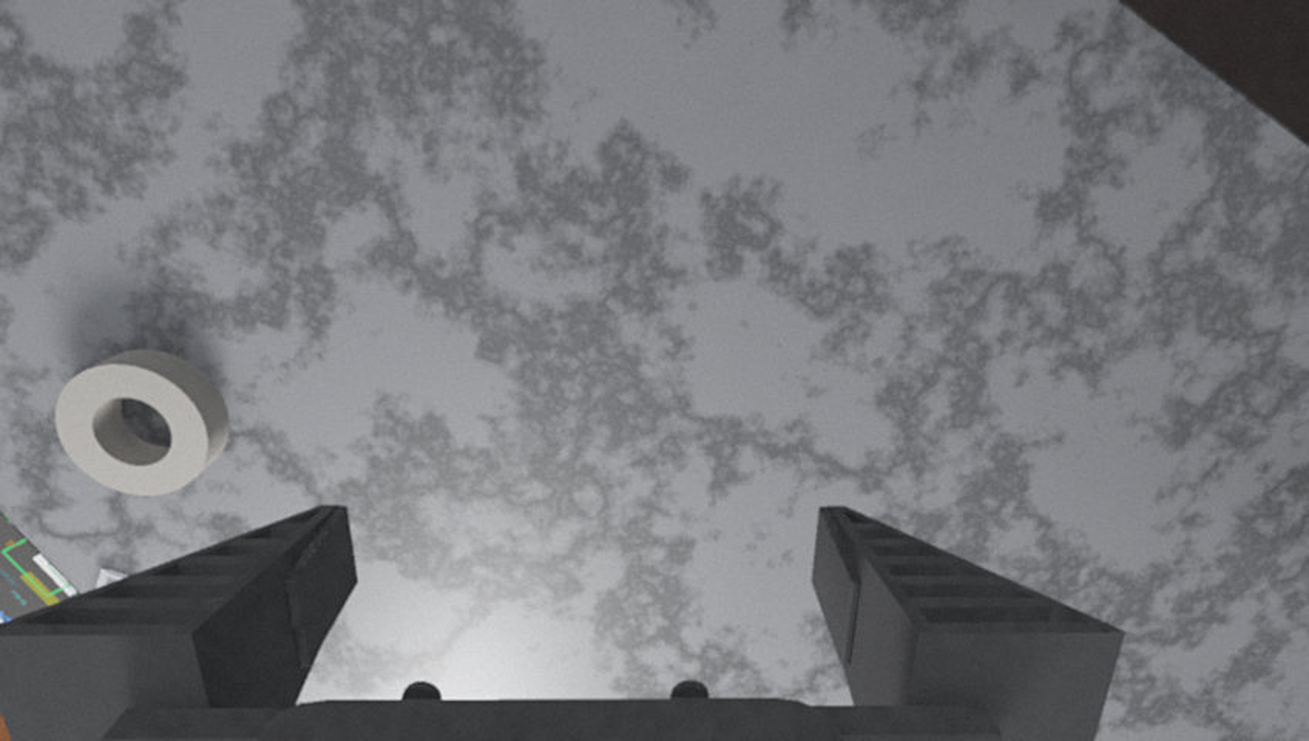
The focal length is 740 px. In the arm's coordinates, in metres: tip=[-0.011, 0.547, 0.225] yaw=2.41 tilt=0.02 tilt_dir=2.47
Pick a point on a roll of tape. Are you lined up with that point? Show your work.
Roll of tape: pixel (122, 450)
Where the gripper would land: (604, 303)
Error right in the picture ≈ -0.209 m
Error up in the picture ≈ -0.064 m
Picture right, in the arm's axes = (cos(yaw), sin(yaw)) = (cos(2.41), sin(2.41)) = (-0.744, 0.668)
Picture up, in the arm's axes = (-sin(yaw), cos(yaw)) = (-0.668, -0.744)
Move = error right · picture right + error up · picture up = -0.209 · (-0.744, 0.668) + (-0.064) · (-0.668, -0.744) = (0.198, -0.092) m
Goal = tip + move = (-0.011, 0.547) + (0.198, -0.092) = (0.187, 0.455) m
Length of the move = √(0.198² + (-0.092)²) = 0.218 m
Lined up (within 0.02 m)? 0.218 ≥ 0.02, so no
